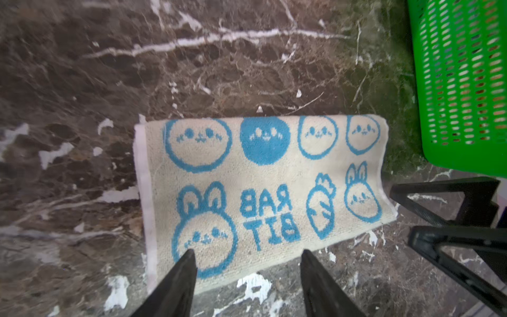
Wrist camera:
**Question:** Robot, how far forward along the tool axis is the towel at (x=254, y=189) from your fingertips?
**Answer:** 68 mm

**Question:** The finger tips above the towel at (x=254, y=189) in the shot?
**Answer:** No

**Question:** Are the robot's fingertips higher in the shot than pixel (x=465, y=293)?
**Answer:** Yes

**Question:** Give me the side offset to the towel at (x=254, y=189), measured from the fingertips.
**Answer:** Right by 8 mm

